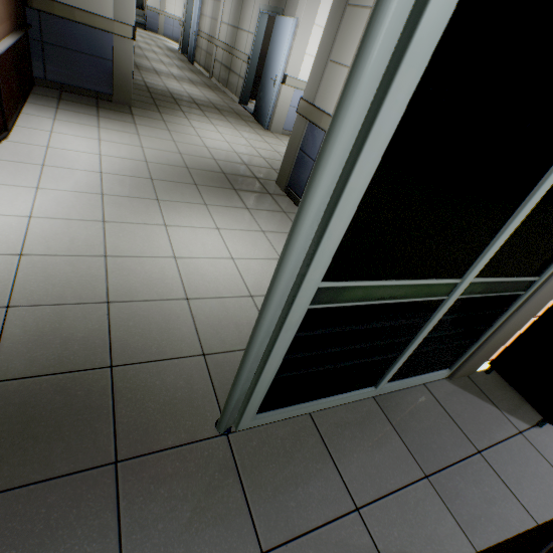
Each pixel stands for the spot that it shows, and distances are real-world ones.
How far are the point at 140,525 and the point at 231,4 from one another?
12.1m

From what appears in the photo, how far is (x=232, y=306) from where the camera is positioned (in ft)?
7.74

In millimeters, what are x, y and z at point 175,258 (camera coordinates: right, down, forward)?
(-821, -141, 2598)

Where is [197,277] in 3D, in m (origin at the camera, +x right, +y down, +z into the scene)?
(-0.62, 0.00, 2.50)

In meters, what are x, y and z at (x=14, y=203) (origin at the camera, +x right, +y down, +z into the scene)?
(-2.08, -0.58, 2.53)

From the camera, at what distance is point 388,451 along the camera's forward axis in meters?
1.79

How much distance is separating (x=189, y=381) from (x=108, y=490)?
1.97ft

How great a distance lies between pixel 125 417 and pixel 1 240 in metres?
1.61

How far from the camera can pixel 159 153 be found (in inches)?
170

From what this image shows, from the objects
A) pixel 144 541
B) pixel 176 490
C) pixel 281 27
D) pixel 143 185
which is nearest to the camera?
pixel 144 541

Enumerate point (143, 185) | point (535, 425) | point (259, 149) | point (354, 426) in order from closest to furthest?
1. point (354, 426)
2. point (535, 425)
3. point (143, 185)
4. point (259, 149)

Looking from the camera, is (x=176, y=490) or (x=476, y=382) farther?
(x=476, y=382)

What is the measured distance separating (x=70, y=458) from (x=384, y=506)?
1.45 m

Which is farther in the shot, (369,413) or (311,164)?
(311,164)

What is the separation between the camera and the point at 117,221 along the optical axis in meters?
2.76

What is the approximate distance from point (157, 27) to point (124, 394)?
78.5 feet

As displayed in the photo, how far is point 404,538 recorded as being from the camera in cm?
146

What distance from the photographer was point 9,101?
140 inches

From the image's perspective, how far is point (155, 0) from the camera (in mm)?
18257

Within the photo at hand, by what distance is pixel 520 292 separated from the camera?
77.2 inches

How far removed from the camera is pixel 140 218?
2910 millimetres

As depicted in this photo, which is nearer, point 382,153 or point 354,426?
point 382,153

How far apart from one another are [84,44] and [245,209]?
3.95 metres
